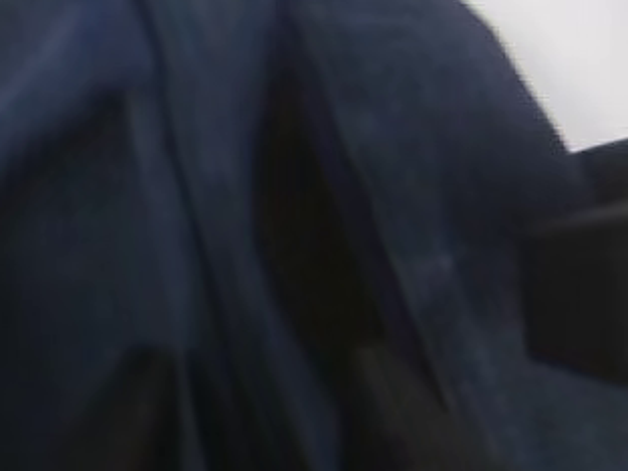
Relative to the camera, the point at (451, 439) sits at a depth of 3.8 inches.
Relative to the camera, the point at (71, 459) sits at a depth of 3.6 inches.
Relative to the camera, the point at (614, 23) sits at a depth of 22.8 inches.
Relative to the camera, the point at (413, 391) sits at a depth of 4.2 inches.
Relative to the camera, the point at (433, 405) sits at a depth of 4.0 inches.
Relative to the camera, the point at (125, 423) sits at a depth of 3.8 inches.
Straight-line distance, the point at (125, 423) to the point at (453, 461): 1.2 inches.
